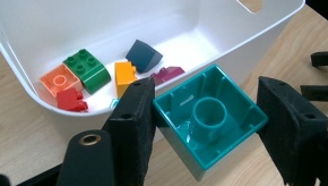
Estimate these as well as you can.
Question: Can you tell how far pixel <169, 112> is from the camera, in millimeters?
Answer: Approximately 99 mm.

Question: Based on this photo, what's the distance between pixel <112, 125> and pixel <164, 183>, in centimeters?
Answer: Approximately 21.0 cm.

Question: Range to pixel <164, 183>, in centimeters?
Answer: Approximately 26.4 cm.

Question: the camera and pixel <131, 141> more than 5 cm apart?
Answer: Yep.

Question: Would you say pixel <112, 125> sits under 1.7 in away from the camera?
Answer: Nope.

